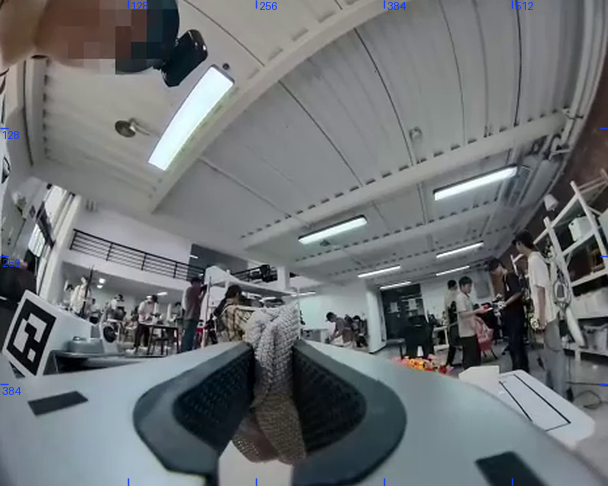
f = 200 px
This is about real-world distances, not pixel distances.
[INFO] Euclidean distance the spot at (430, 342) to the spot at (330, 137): 340 centimeters
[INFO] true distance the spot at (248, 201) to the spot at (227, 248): 150 centimeters
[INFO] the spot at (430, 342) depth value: 286 centimeters
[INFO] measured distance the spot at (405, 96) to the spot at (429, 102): 29 centimeters
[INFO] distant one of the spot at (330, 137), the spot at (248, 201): the spot at (248, 201)
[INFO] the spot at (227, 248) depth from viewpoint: 402 centimeters
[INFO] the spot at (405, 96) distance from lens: 160 centimeters
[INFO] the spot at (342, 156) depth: 232 centimeters
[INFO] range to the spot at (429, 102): 164 centimeters
